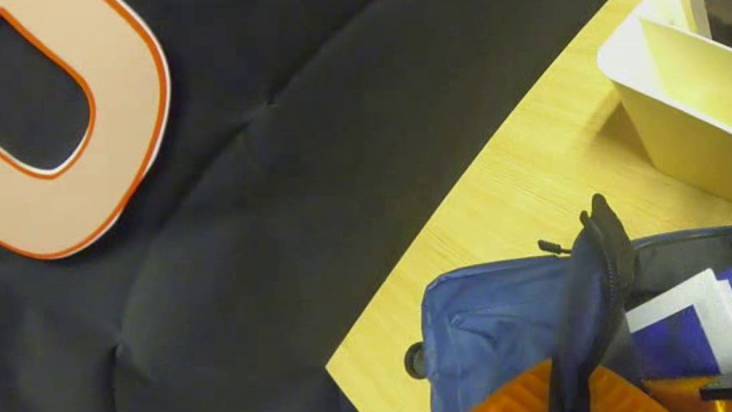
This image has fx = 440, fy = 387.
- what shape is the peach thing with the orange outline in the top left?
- it's a rounded ring or o shape with a hole in the middle, partly cut off by the edge of the photo.
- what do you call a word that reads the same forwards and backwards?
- it's called a palindrome.
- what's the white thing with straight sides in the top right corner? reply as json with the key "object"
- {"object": "container"}
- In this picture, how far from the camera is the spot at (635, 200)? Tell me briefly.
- It's roughly 42.7 cm from the lens.
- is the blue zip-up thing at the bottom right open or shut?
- it's open, and you can see some things inside it.
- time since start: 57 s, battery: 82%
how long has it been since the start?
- it's been 57 seconds since the start.
